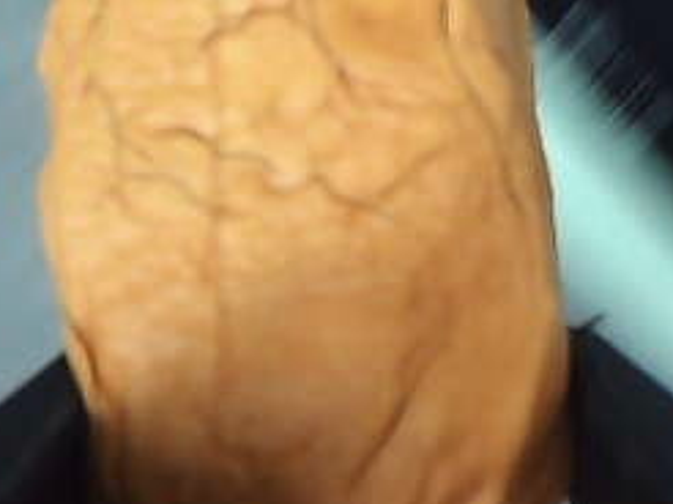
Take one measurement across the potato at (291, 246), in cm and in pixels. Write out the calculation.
Actual size ≈ 4.2 cm
Opposite edges: (52, 277), (551, 213)
Size in pixels = √((551 - 52)² + (277 - 213)²) = 503 px
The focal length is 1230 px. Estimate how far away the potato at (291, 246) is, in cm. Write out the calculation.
Distance = focal length · actual size / size in pixels = 1230 · 4.2 / 503 = 10.3 cm
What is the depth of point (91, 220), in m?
0.10
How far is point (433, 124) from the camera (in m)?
0.10
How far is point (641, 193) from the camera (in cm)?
24.1
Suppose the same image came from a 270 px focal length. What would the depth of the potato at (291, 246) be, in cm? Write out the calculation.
Distance = focal length · actual size / size in pixels = 270 · 4.2 / 503 = 2.3 cm
